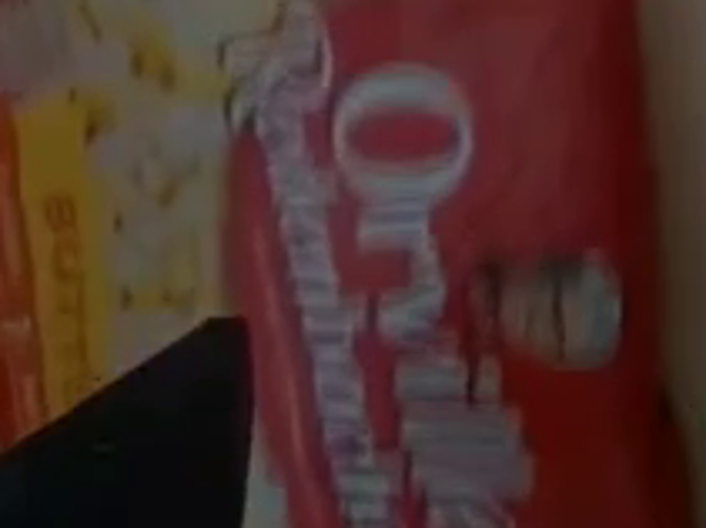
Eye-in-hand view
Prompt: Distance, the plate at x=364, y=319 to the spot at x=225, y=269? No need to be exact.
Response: I can't answer that: there isn't a plate in the photo.

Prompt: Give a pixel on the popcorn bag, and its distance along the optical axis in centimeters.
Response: x=332, y=215, 13cm

